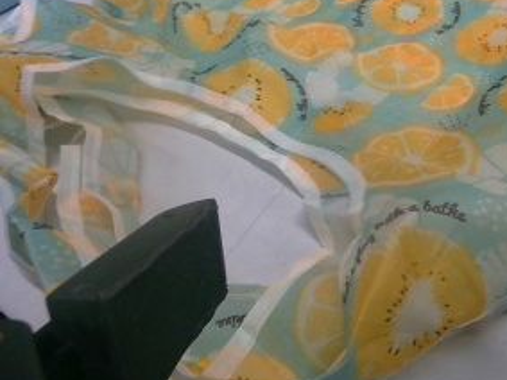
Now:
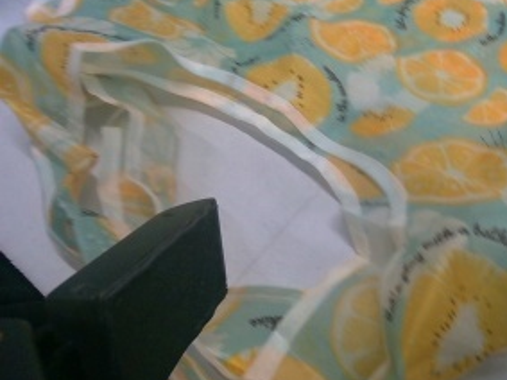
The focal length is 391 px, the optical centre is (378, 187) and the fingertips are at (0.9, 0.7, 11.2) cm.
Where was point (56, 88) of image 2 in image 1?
[13, 112]
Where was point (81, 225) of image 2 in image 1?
[32, 236]
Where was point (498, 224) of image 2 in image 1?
[450, 200]
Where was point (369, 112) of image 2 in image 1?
[329, 108]
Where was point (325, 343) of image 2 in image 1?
[289, 335]
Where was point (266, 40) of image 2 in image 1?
[224, 48]
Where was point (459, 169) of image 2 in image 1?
[417, 154]
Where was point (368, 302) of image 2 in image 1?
[329, 290]
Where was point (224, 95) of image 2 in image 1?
[185, 106]
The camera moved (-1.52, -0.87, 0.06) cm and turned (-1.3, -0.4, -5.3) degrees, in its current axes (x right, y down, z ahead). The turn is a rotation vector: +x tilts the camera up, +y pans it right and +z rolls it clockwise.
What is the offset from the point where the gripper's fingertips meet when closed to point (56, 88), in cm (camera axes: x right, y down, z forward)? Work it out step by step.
In image 1: (13, 112)
Lens distortion: small
Without the rotation = (13, 112) rotated by (1.3, 0.4, 5.3) degrees = (25, 70)
Disparity in x = 25 - 56 = -31 px
Pixels from centre = 25 - 378 = -353 px
Depth = (focal length * move right - pixels from centre * move ahead) / disparity = (391 * (-1.52) - (-353) * 0.06) / (-31) = (-594.32 - (-21.18)) / (-31) = -573.14 / (-31) = 18.5 cm
Right of the camera: about -15.4 cm
Down from the camera: about -4.7 cm
From the fingertips = (right, down, depth) - fingertips = (-15.4, -4.7, 18.5) - (0.9, 0.7, 11.2) = (-16.3, -5.4, 7.3) cm
Between the fingers? no
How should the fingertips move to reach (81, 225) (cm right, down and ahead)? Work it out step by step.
In image 1: (32, 236)
Lens distortion: small
Without the rotation = (32, 236) rotated by (1.3, 0.4, 5.3) degrees = (35, 195)
Disparity in x = 35 - 81 = -46 px
Pixels from centre = 35 - 378 = -343 px
Depth = (focal length * move right - pixels from centre * move ahead) / disparity = (391 * (-1.52) - (-343) * 0.06) / (-46) = (-594.32 - (-20.58)) / (-46) = -573.74 / (-46) = 12.5 cm
Right of the camera = (x - centre x) * depth / focal length = (81 - 378) * 12.5 / 391 = -9.5 cm
Down from the camera = (y - centre y) * depth / focal length = (225 - 187) * 12.5 / 391 = 1.2 cm
From the fingertips = (right, down, depth) - fingertips = (-9.5, 1.2, 12.5) - (0.9, 0.7, 11.2) = (-10.4, 0.5, 1.3) cm
Between the fingers? no
